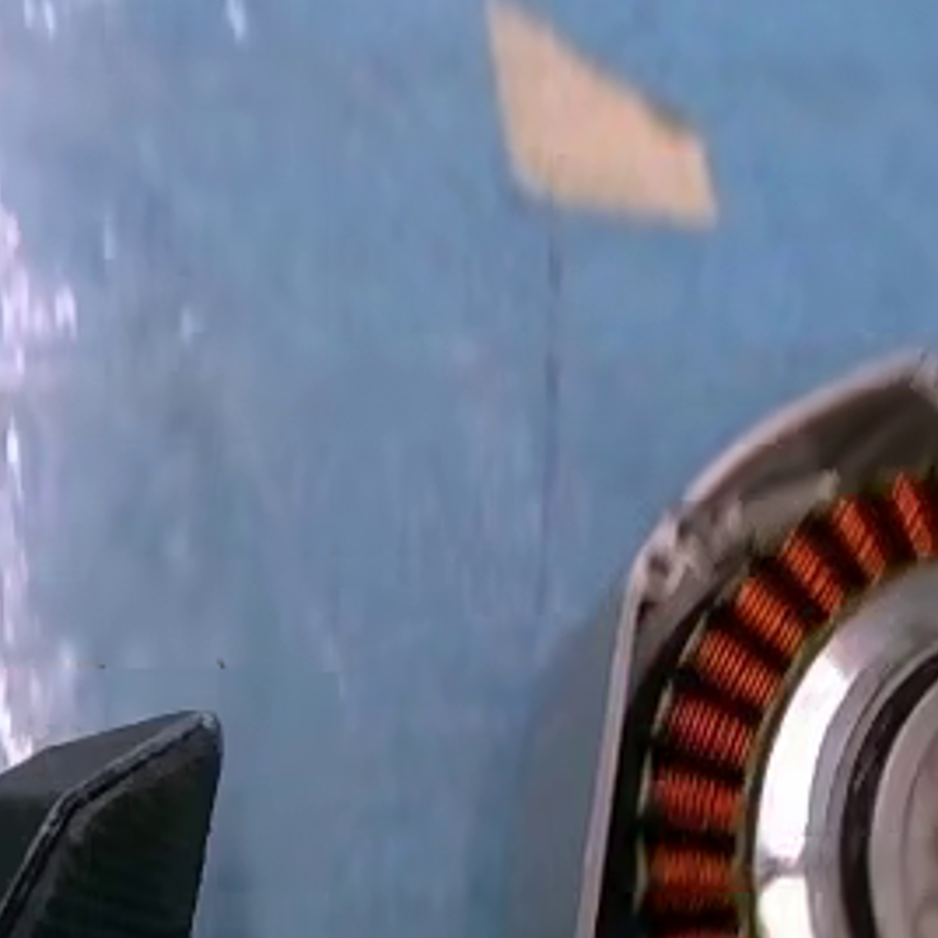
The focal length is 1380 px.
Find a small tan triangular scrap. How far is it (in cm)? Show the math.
Position in the image: (596, 141)
Opposite edges: (494, 76), (701, 226)
Apparent size = √((701 - 494)² + (226 - 76)²) = 256 px
Actual size ≈ 3.1 cm
Distance = focal length · actual size / apparent size = 1380 · 3.1 / 256 = 16.7 cm
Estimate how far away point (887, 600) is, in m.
0.124
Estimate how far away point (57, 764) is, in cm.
8.6
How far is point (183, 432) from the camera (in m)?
0.141
